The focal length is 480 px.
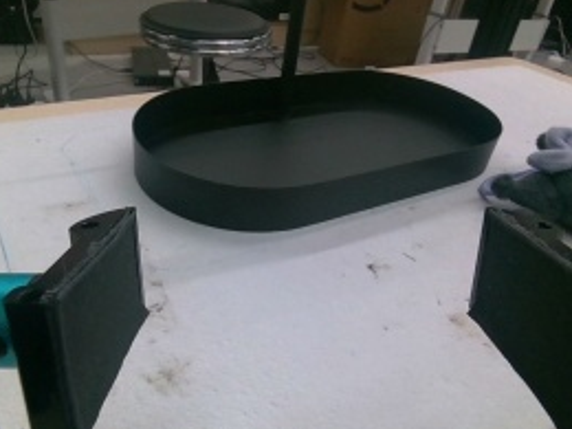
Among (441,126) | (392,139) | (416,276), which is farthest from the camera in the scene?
(441,126)

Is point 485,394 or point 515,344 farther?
point 485,394

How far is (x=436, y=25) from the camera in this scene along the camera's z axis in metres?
2.138

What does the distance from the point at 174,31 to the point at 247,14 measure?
25.1cm

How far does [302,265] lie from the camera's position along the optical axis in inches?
10.20

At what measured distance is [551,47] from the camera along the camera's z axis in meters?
3.358

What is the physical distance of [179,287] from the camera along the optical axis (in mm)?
232

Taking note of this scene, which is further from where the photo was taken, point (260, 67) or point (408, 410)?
point (260, 67)

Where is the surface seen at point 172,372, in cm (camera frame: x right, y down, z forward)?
(-4.7, 6.5, 19.1)

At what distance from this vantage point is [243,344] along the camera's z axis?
209 mm

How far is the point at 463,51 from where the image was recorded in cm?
221.8

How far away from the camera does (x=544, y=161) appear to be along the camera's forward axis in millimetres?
318

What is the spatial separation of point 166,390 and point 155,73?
2144mm

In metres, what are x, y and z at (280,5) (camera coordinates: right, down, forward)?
(-0.034, -1.148, 2.669)

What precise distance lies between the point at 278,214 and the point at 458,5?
2.205m

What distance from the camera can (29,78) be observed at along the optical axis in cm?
185.9

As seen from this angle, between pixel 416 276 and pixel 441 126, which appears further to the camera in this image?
pixel 441 126

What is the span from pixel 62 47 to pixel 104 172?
5.253 ft

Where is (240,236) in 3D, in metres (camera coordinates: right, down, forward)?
(-0.026, 0.013, 0.273)

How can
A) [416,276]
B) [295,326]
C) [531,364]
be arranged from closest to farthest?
[531,364]
[295,326]
[416,276]

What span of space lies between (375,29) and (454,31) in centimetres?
42.2

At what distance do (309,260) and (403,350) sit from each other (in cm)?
7.1

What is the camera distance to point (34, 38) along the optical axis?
83.80 inches
